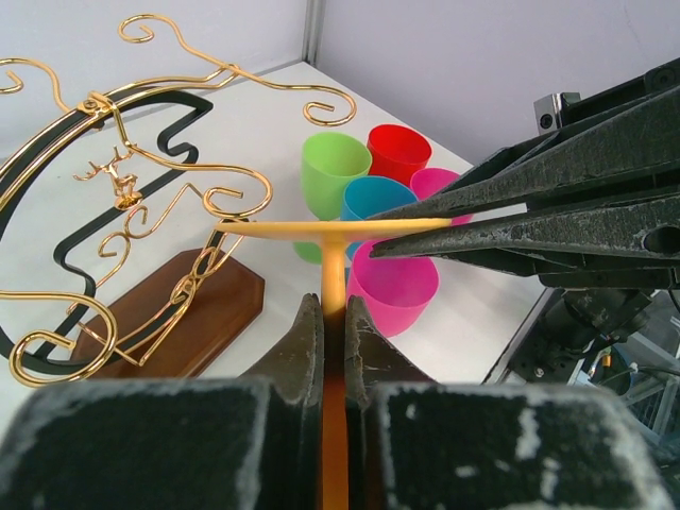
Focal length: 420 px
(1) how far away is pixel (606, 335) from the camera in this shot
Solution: Roughly 481 mm
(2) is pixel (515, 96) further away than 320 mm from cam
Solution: Yep
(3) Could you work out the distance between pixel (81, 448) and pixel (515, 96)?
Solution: Roughly 849 mm
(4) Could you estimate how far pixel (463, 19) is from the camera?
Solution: Roughly 739 mm
